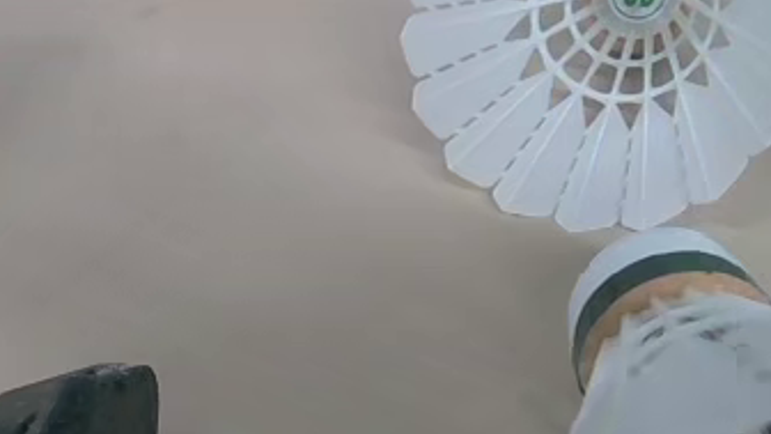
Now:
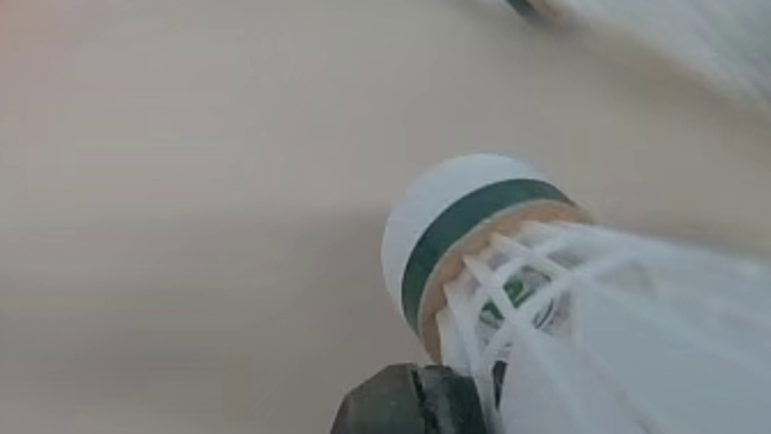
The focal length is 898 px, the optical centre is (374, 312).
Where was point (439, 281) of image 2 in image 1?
moved
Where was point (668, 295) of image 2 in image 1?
moved
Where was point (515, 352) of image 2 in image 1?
moved
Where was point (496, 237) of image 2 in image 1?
moved
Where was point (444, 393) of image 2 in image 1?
on the gripper
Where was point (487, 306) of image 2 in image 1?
moved
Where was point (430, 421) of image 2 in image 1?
on the gripper
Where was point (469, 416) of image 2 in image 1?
on the gripper
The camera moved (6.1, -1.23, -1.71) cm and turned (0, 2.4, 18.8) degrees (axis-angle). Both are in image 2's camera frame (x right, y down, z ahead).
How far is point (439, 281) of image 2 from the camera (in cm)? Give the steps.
Same point in image 1: it moved, so can't triangulate
Estimated depth ~ 10.3 cm
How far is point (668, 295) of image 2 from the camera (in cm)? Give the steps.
Same point in image 1: it moved, so can't triangulate
Estimated depth ~ 9.8 cm
